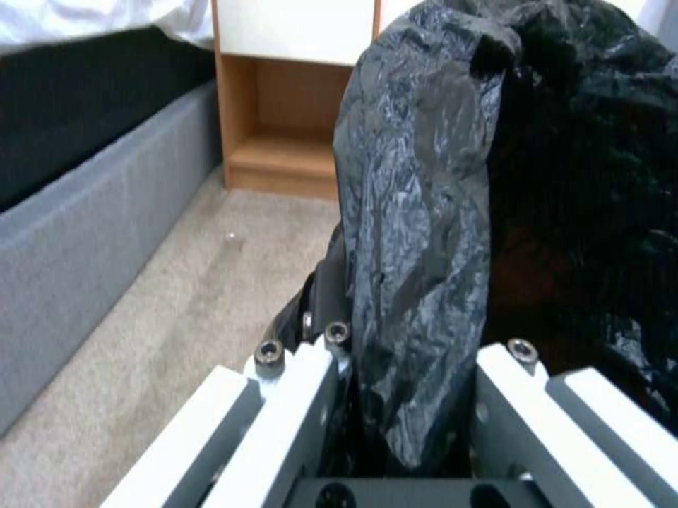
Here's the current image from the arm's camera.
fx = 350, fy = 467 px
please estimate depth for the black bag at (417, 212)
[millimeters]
90
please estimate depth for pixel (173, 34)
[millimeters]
783
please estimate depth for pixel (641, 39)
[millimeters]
143
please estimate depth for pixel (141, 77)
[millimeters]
710
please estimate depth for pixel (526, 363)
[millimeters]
90
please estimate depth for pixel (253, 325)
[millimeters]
613
